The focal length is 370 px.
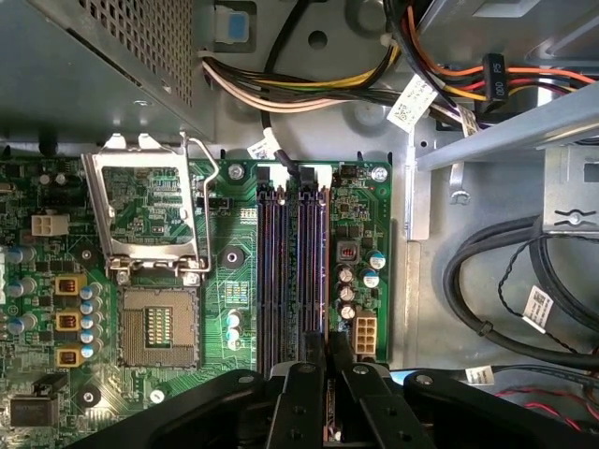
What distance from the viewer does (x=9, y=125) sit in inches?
6.11

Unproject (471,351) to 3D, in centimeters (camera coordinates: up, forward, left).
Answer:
(-6.9, 20.6, -9.6)

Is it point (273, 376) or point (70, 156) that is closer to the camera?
point (273, 376)

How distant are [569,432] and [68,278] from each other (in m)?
0.20

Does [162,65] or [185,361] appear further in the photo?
[185,361]

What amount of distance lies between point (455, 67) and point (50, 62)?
0.17 meters

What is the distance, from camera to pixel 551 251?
0.20 meters

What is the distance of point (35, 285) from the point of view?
7.45 inches

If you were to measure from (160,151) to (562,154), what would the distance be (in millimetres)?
166

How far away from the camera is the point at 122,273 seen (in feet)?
0.61

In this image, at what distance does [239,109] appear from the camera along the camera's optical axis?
0.20 m

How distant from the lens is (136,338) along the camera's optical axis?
0.19 metres

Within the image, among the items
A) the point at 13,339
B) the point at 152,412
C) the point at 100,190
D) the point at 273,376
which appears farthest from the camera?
the point at 13,339

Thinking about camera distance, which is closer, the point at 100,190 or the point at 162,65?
the point at 162,65

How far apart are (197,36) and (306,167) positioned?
2.93 inches

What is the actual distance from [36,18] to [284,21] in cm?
15.0

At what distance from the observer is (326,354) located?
5.48 inches

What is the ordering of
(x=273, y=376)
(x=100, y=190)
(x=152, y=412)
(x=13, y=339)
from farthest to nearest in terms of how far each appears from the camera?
1. (x=13, y=339)
2. (x=100, y=190)
3. (x=273, y=376)
4. (x=152, y=412)

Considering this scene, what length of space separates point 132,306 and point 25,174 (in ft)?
0.28

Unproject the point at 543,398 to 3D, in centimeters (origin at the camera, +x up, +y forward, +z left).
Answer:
(-9.4, 20.2, -13.4)

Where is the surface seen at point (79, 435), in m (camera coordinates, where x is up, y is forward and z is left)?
(-0.110, 0.194, 0.117)

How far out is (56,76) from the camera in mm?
96

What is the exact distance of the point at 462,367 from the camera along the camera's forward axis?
206 mm
